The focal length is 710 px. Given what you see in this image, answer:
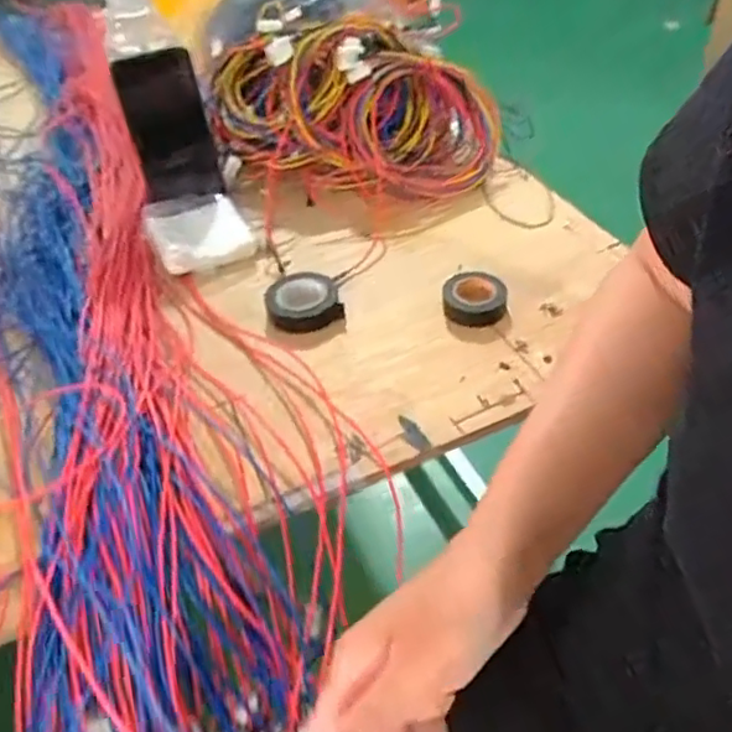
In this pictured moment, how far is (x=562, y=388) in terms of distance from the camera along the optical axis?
38.8 cm

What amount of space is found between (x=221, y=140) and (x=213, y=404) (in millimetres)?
383

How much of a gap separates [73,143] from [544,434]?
0.682m

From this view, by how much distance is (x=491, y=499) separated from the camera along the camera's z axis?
1.125 ft

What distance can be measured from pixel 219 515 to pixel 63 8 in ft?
2.988

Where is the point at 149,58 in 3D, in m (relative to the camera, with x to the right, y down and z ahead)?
(-0.202, -0.287, 0.650)

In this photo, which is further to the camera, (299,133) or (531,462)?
(299,133)

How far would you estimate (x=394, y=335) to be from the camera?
0.580 meters

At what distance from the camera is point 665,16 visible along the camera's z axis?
2.277 metres

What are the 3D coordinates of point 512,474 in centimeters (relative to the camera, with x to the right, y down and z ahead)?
(7.1, 5.3, 34.8)

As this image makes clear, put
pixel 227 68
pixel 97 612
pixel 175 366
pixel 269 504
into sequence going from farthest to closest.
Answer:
pixel 227 68 → pixel 175 366 → pixel 269 504 → pixel 97 612

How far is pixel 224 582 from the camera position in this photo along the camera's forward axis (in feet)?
1.474

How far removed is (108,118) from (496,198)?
1.684 feet

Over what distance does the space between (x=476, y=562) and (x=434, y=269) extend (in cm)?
35.5

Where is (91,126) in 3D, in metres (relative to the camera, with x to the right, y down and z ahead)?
(-0.329, -0.287, 0.842)

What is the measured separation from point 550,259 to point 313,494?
30.6 cm

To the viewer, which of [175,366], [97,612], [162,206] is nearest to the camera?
[97,612]

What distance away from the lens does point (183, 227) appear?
27.61 inches

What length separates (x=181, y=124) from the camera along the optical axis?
0.755 meters

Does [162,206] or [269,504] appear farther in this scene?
[162,206]

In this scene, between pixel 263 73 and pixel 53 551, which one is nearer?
pixel 53 551

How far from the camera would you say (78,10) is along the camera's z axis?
103.8 cm

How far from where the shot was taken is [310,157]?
713mm
